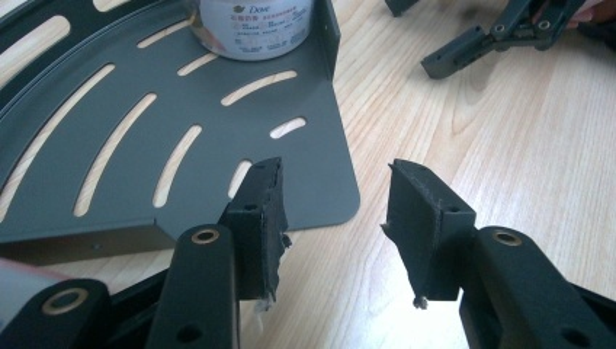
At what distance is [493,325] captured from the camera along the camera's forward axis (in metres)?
0.064

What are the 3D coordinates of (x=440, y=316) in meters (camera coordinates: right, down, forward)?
(0.067, 0.071, 0.158)

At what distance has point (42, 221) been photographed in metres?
0.164

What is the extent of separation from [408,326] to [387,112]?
130 mm

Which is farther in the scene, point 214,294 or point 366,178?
point 366,178

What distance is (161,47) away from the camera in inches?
8.74

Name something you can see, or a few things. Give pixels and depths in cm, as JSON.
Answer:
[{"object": "jar", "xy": [254, 28], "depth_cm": 19.5}]

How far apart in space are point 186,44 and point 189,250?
0.664 feet

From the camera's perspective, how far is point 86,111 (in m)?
0.195

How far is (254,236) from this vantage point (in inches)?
2.93

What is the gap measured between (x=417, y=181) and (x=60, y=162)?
196 mm

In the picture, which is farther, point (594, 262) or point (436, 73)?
point (436, 73)

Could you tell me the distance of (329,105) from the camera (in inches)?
8.22

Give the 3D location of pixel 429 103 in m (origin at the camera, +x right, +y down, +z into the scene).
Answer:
(0.084, -0.049, 0.218)

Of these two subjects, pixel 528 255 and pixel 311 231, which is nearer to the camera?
pixel 528 255

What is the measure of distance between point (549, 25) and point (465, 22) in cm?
9.1

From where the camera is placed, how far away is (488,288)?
63mm

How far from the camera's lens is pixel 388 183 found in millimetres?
188
